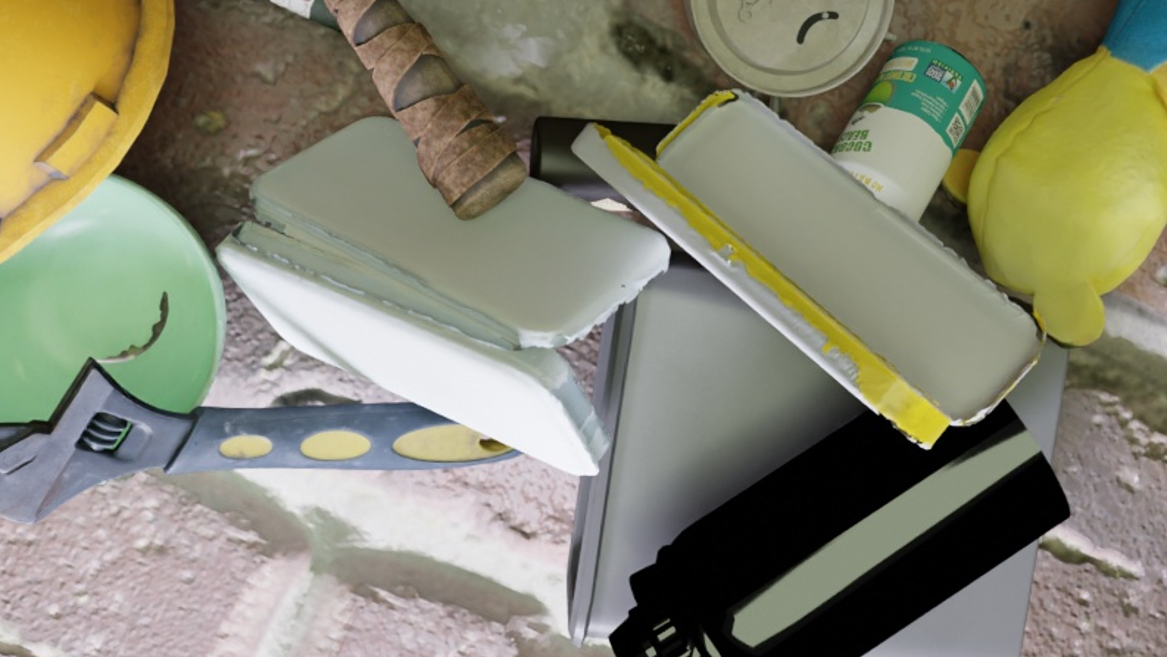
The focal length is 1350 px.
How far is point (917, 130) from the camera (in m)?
0.66
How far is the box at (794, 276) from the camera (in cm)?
59.3
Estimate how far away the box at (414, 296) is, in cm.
63.8
